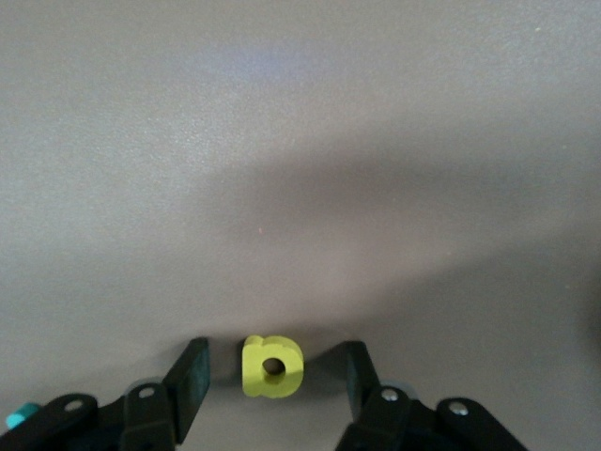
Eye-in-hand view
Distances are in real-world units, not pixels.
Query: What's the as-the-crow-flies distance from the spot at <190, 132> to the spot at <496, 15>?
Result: 11.8 cm
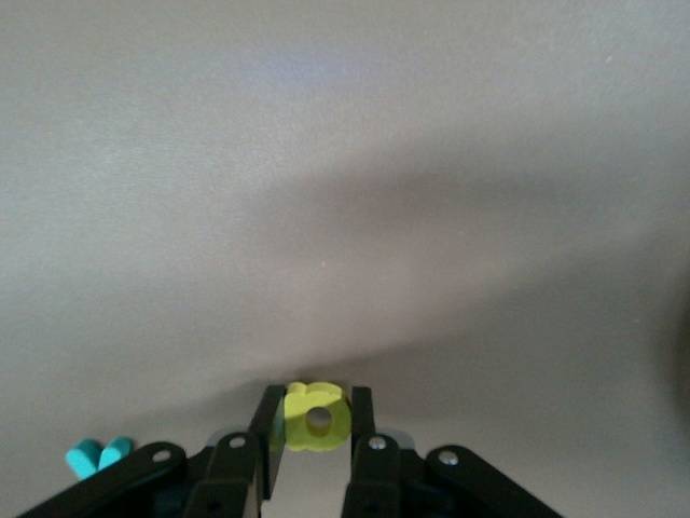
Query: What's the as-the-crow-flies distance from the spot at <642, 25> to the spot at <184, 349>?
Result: 20.6 cm
